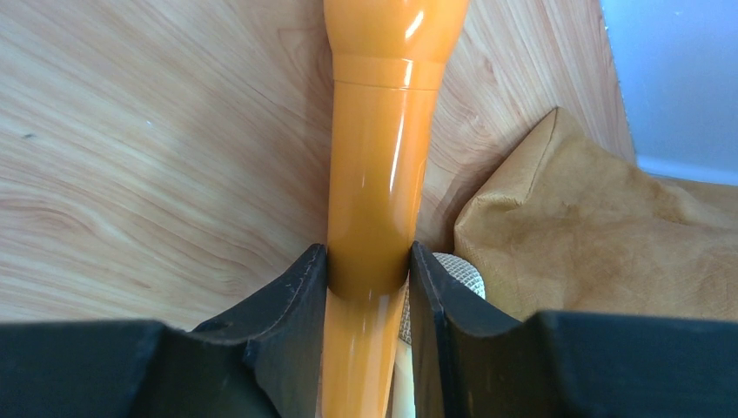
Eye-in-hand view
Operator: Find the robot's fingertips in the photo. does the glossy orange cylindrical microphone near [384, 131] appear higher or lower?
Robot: Higher
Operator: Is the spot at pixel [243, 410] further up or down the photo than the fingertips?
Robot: Down
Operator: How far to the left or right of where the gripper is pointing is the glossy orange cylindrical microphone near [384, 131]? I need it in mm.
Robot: Right by 11 mm
